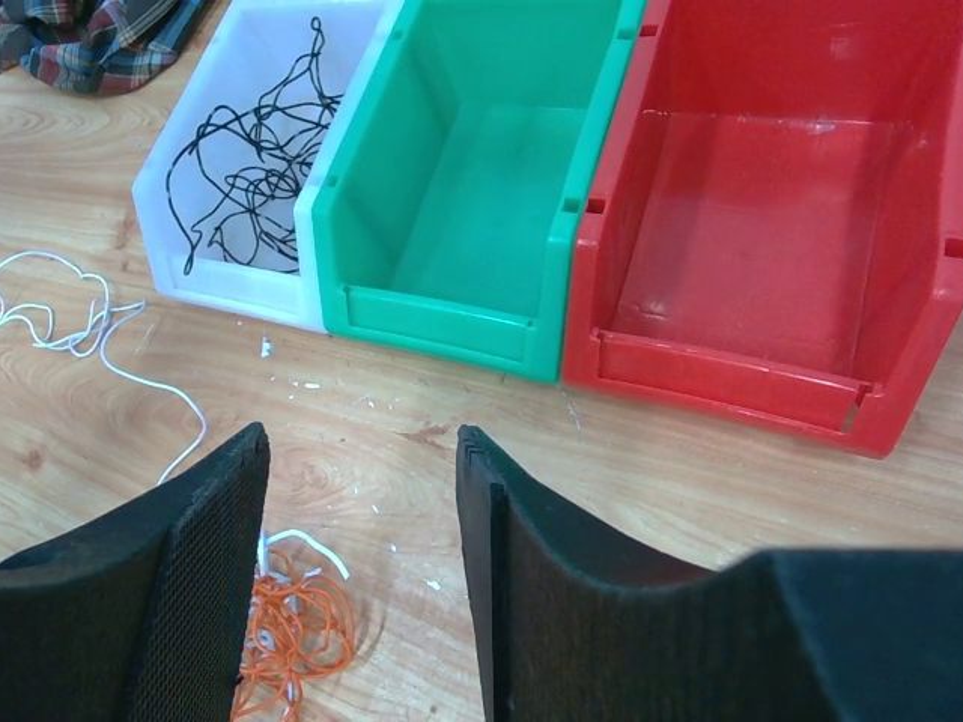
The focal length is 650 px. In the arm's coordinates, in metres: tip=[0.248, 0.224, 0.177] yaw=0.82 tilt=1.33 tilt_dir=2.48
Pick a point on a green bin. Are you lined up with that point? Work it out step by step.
Green bin: pixel (446, 209)
Spot straight below the gripper: (504, 551)
Error right in the picture ≈ -0.018 m
Error up in the picture ≈ 0.190 m
Picture right, in the arm's axes = (cos(yaw), sin(yaw)) = (cos(0.82), sin(0.82)) = (0.682, 0.731)
Picture up, in the arm's axes = (-sin(yaw), cos(yaw)) = (-0.731, 0.682)
Move = error right · picture right + error up · picture up = -0.018 · (0.682, 0.731) + 0.190 · (-0.731, 0.682) = (-0.151, 0.116) m
Goal = tip + move = (0.248, 0.224) + (-0.151, 0.116) = (0.097, 0.340) m
Distance to move = √((-0.151)² + 0.116²) = 0.190 m
Lined up (within 0.02 m)? 0.190 ≥ 0.02, so no
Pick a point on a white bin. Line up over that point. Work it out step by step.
White bin: pixel (265, 33)
Spot straight below the gripper: (504, 551)
Error right in the picture ≈ -0.109 m
Error up in the picture ≈ 0.297 m
Picture right, in the arm's axes = (cos(yaw), sin(yaw)) = (cos(0.82), sin(0.82)) = (0.682, 0.731)
Picture up, in the arm's axes = (-sin(yaw), cos(yaw)) = (-0.731, 0.682)
Move = error right · picture right + error up · picture up = -0.109 · (0.682, 0.731) + 0.297 · (-0.731, 0.682) = (-0.291, 0.123) m
Goal = tip + move = (0.248, 0.224) + (-0.291, 0.123) = (-0.043, 0.347) m
Distance to move = √((-0.291)² + 0.123²) = 0.316 m
Already lined up (within 0.02 m)? 0.316 ≥ 0.02, so no
